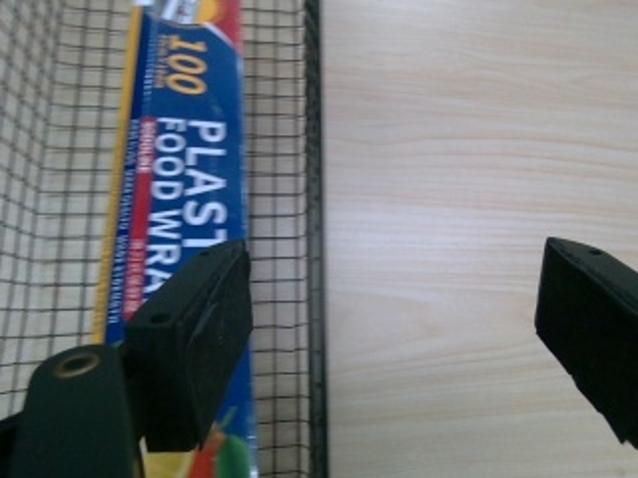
depth of the spot at (x=487, y=146)
Answer in a sentence.
The camera is 291 millimeters from the spot at (x=487, y=146).
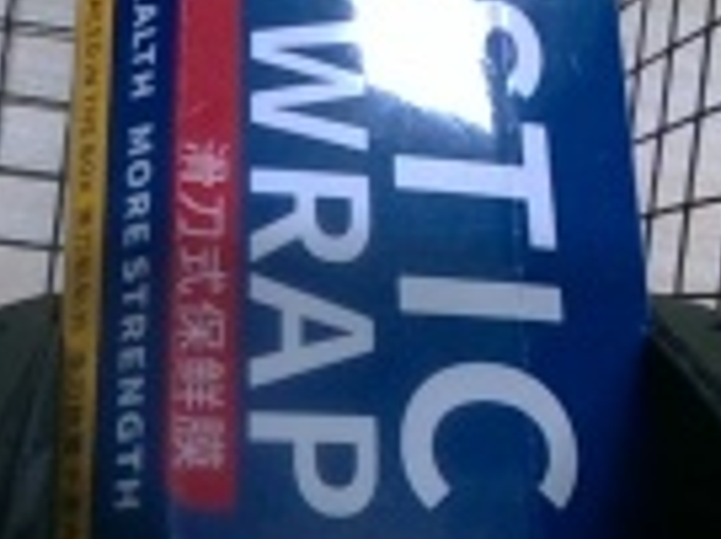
depth of the spot at (x=638, y=104)
Answer in a sentence.
The camera is 230 millimeters from the spot at (x=638, y=104).
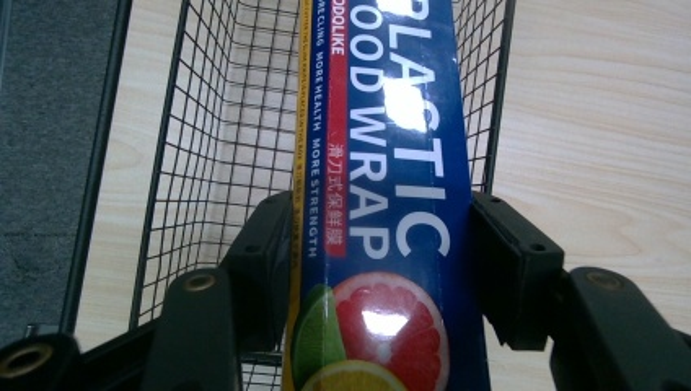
depth of the spot at (x=668, y=113)
Answer in a sentence.
The camera is 254 millimeters from the spot at (x=668, y=113).
